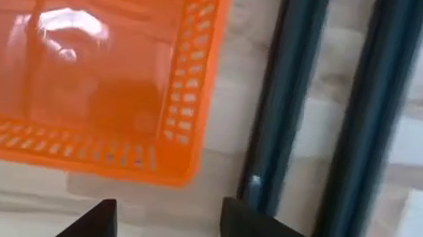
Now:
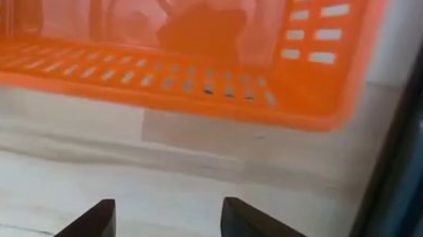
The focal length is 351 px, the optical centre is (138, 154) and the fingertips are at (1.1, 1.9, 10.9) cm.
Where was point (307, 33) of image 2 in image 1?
[178, 109]
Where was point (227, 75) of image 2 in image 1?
[126, 145]
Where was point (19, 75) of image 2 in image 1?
out of view
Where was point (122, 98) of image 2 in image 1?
[49, 163]
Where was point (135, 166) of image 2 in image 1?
[63, 214]
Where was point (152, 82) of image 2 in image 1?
[72, 151]
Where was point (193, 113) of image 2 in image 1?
[99, 174]
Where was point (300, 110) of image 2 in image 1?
[168, 172]
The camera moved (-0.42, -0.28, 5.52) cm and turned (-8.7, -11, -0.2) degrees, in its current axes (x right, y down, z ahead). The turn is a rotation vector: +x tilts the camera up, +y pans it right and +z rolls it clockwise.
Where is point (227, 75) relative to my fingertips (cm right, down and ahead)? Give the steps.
Match in image 1: (126, 145)
Lens distortion: small
With the camera's turn undone = (126, 145) rotated by (8.7, 11, 0.2) degrees = (194, 91)
Parallax in x = 194 - 227 = -33 px
Pixels from centre = 194 - 138 = 56 px
Depth = (focal length * move right - pixels from centre * move ahead) / parallax = (351 * (-0.42) - 56 * 5.52) / (-33) = (-147.42 - 309.12) / (-33) = -456.54 / (-33) = 13.8 cm
Right of the camera = (x - centre x) * depth / focal length = (227 - 138) * 13.8 / 351 = 3.5 cm
Down from the camera = (y - centre y) * depth / focal length = (75 - 154) * 13.8 / 351 = -3.1 cm
From the fingertips = (right, down, depth) - fingertips = (3.5, -3.1, 13.8) - (1.1, 1.9, 10.9) = (2.4, -5.0, 2.9) cm
If I closed now, would that point be between the fingertips? no
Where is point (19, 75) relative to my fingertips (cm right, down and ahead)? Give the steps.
Match in image 1: out of view, so can't triangulate
Depth ~ 11.9 cm
Right of the camera = (x - centre x) * depth / focal length = (19 - 138) * 11.9 / 351 = -4.0 cm
Down from the camera = (y - centre y) * depth / focal length = (75 - 154) * 11.9 / 351 = -2.7 cm
From the fingertips = (right, down, depth) - fingertips = (-4.0, -2.7, 11.9) - (1.1, 1.9, 10.9) = (-5.1, -4.6, 1.0) cm
If I closed now, would that point be between the fingertips? no
